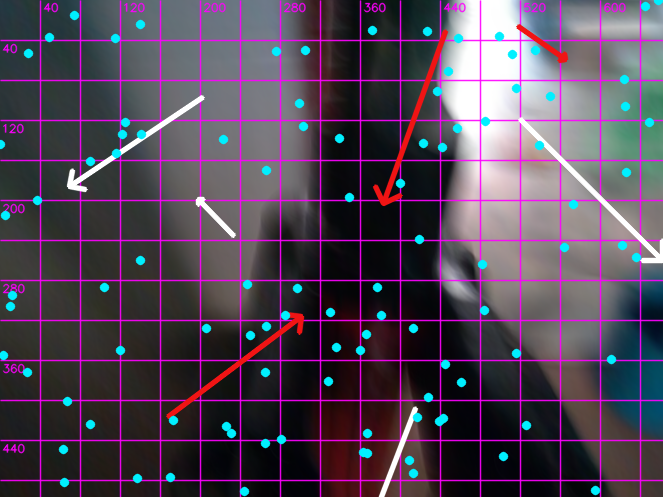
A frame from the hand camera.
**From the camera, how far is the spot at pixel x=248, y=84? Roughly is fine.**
Approximately 64 centimeters.

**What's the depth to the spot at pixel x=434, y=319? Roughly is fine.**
Approximately 8 centimeters.

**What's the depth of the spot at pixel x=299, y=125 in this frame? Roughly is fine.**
Approximately 67 centimeters.

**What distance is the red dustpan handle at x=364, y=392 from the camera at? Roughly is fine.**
Approximately 8 centimeters.

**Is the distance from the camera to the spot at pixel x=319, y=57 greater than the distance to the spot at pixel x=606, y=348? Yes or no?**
No.

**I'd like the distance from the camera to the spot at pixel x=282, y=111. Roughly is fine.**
Approximately 66 centimeters.

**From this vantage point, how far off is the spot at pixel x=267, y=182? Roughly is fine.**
Approximately 76 centimeters.

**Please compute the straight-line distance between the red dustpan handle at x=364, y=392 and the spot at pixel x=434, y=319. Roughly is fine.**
Approximately 2 centimeters.

